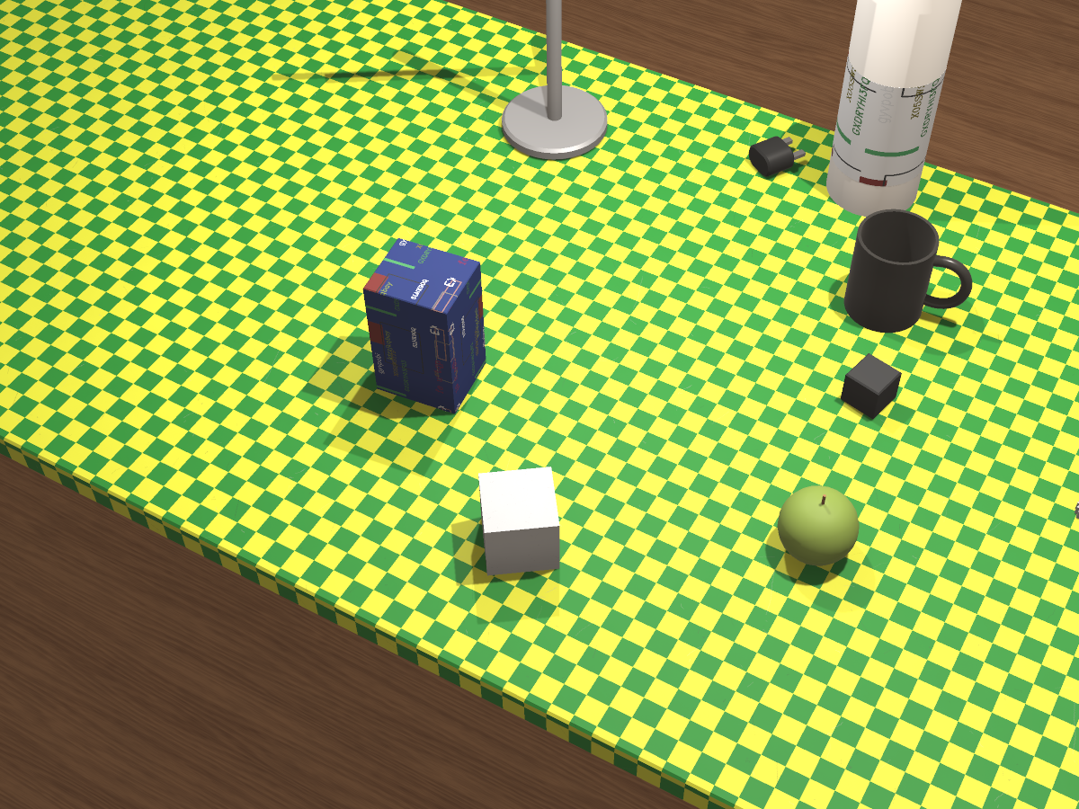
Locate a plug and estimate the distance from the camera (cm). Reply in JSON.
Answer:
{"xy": [773, 155], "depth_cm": 149.6}

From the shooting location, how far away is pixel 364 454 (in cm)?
129.2

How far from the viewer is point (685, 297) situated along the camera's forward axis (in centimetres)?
140.7

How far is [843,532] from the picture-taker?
3.857 feet

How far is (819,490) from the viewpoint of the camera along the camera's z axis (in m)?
1.192

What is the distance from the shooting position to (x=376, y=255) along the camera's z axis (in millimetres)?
1448

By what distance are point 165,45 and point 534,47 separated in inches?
15.77

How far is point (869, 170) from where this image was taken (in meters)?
1.431

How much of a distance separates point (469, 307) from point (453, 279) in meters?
0.034

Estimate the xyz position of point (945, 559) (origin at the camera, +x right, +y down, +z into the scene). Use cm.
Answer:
(32.2, 12.3, 121.6)

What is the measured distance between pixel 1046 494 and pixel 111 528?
1.339 meters

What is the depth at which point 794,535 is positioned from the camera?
1181 mm

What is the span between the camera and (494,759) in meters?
1.895

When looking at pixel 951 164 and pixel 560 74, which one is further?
pixel 951 164

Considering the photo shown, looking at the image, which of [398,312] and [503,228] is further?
[503,228]

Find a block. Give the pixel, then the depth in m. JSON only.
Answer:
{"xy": [870, 386], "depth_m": 1.289}

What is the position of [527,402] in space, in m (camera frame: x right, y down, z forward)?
(-0.011, -0.002, 1.327)

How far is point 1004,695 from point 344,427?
1.888ft

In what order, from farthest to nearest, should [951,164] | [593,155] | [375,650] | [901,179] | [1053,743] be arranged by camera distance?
[951,164]
[375,650]
[593,155]
[901,179]
[1053,743]
